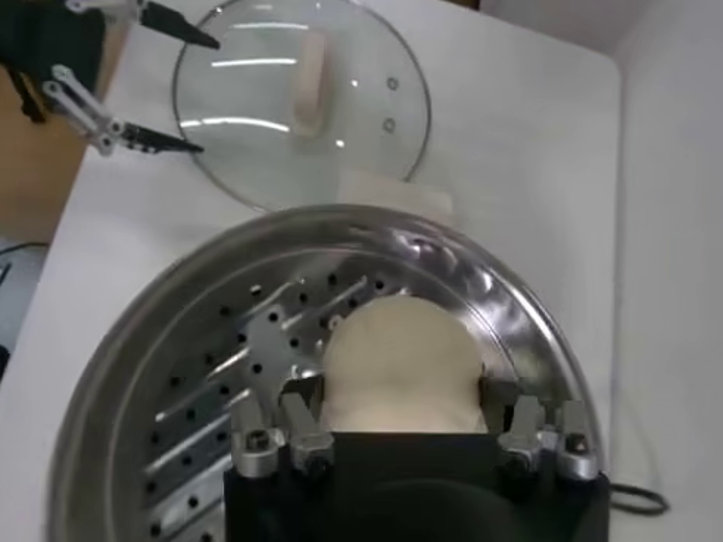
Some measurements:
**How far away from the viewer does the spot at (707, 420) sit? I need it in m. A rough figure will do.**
0.41 m or so.

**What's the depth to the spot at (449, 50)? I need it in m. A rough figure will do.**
I'd say 0.59 m.

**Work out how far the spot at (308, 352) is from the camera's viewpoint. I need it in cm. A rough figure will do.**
It's 33 cm away.

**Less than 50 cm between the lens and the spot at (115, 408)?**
yes

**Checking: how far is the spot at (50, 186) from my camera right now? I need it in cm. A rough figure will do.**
About 118 cm.

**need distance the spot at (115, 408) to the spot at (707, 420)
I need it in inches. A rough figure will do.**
approx 18 in

